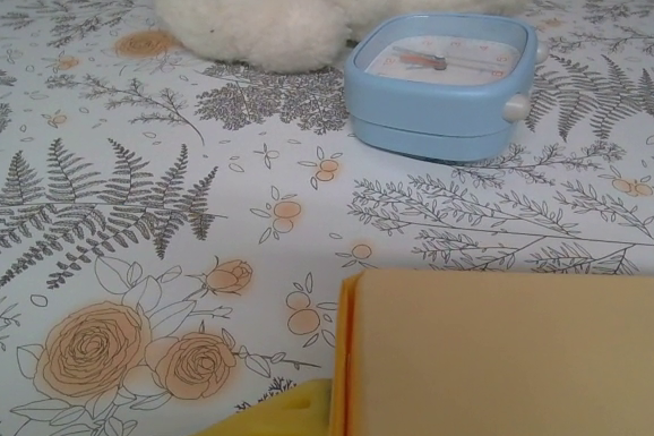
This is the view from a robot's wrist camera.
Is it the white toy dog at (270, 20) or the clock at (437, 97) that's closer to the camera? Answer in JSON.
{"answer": "clock"}
